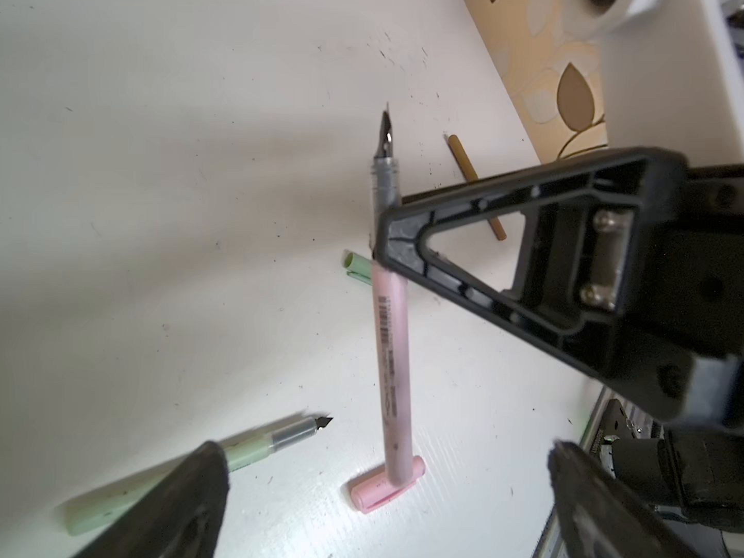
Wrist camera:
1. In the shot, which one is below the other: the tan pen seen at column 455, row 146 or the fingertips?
The fingertips
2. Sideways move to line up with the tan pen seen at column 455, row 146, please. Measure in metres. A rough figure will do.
Right 0.09 metres
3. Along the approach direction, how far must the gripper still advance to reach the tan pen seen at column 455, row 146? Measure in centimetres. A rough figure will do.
38 centimetres
